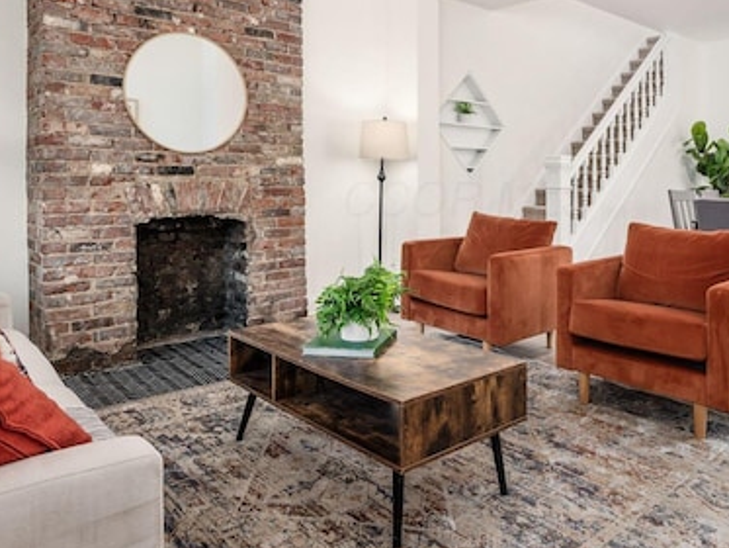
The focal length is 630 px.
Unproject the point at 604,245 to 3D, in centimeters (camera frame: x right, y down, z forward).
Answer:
(232, -27, 581)

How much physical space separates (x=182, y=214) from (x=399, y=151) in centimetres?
159

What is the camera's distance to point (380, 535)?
207 centimetres

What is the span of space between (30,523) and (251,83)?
341cm

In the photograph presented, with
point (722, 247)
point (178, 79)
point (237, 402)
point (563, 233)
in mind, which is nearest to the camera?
point (722, 247)

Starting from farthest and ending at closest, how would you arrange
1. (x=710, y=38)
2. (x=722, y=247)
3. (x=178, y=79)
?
(x=710, y=38)
(x=178, y=79)
(x=722, y=247)

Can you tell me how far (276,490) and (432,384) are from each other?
0.74 m

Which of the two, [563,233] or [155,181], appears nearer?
[155,181]

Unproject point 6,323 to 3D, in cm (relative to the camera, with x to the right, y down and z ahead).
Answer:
(-144, 18, 293)

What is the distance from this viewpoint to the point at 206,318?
4.64 metres

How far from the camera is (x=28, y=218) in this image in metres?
3.91

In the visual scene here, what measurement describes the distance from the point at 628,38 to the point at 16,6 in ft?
19.5

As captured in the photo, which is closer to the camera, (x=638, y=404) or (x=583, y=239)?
(x=638, y=404)

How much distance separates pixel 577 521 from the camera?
206 cm

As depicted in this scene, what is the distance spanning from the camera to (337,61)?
482cm

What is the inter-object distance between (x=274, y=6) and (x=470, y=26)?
7.04 ft

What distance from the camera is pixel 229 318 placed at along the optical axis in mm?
4682

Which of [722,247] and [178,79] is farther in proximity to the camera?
[178,79]

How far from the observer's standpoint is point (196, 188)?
4.07 meters

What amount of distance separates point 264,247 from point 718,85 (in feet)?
18.5

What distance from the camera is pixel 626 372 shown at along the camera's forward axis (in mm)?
2789

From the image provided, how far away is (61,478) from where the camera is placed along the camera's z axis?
4.08ft

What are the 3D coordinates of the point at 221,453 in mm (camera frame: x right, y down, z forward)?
(-535, 685, 2718)
